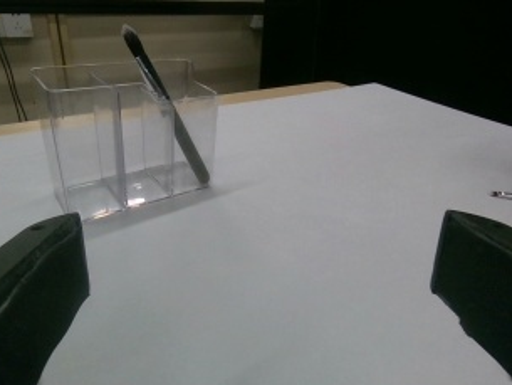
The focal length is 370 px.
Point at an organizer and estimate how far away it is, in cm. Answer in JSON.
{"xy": [120, 167], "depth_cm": 26.9}
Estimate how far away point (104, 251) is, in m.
0.252
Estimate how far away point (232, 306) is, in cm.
22.0
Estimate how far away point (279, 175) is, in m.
0.364
